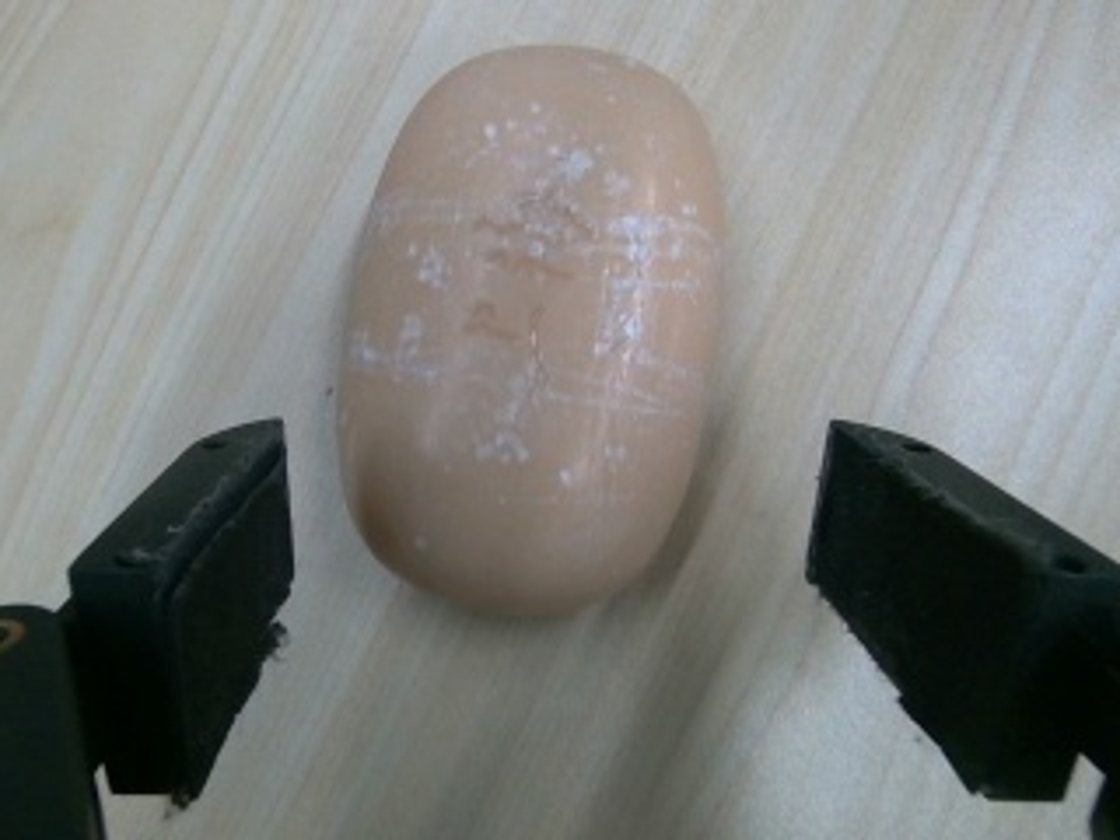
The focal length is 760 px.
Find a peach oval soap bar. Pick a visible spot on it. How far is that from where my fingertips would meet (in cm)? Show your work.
Where the fingertips would meet: pixel (551, 470), depth ≈ 11.4 cm
Peach oval soap bar: pixel (533, 313), depth ≈ 11.1 cm
Forward = object depth - fingertip depth = 11.1 - 11.4 = -0.3 cm
Right of the fingertips ≈ -0.3 cm
Down from the fingertips ≈ -2.3 cm
Straight-line distance = sqrt(forward^2 + right^2 + down^2) = sqrt((-0.3)^2 + (-0.3)^2 + (-2.3)^2) = 2.3 cm
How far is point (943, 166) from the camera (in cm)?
13.1
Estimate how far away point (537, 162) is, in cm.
11.5
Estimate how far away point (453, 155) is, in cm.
11.8
